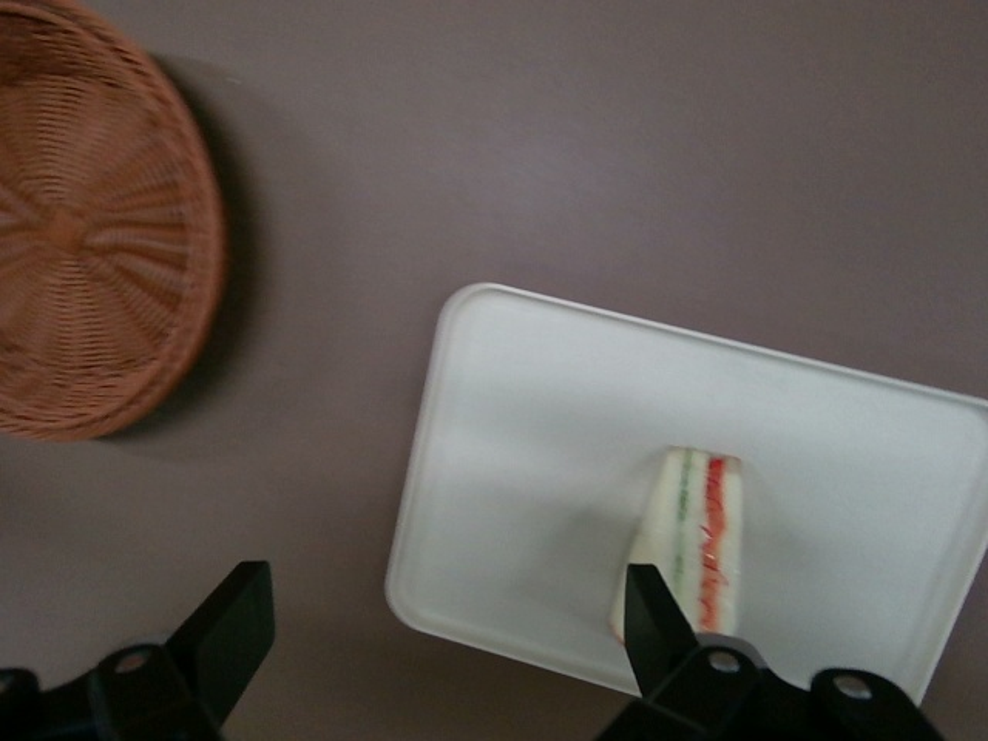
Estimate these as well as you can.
Compared with the fingertips, the basket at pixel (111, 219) sits off to the side by 26 cm left.
The sideways correction needed to align the end effector with the tray at pixel (558, 402) is 5 cm right.
In the gripper's frame, the basket sits relative to its pointing line, up or down, at 12 cm up.
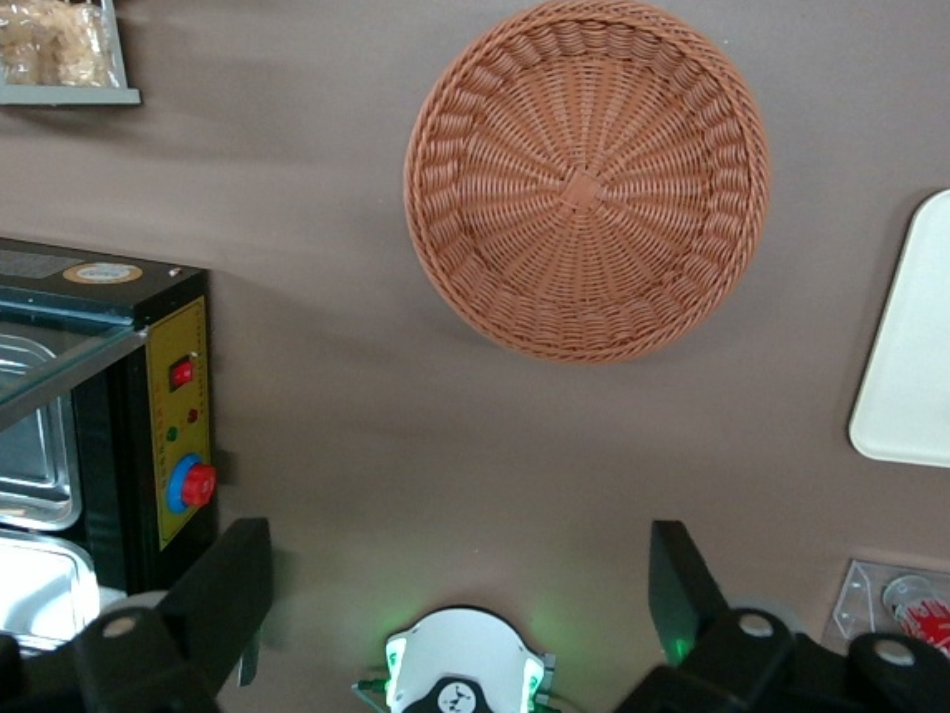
Compared with the fingertips, the basket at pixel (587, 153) sits off to the side by 8 cm right.
In the gripper's frame, the basket sits relative to its pointing line, up or down, at 13 cm up.
